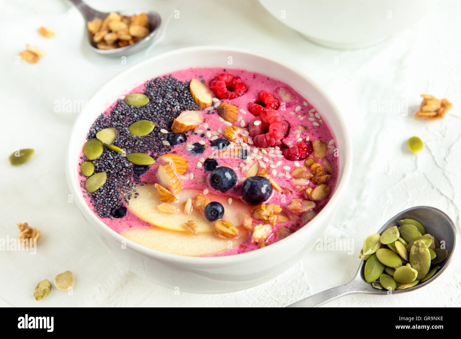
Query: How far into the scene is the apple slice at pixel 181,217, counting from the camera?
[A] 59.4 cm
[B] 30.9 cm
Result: [B]
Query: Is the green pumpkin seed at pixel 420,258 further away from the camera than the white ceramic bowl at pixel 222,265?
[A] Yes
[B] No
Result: [A]
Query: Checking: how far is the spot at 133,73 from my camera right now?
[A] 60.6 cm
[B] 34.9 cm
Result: [B]
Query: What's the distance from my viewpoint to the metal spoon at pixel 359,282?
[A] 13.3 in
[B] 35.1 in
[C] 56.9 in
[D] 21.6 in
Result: [A]
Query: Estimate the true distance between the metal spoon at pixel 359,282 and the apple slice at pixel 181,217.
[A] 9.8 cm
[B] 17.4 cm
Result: [A]
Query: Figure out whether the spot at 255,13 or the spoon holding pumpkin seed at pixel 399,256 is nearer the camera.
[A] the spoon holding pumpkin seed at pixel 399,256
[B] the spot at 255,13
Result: [A]
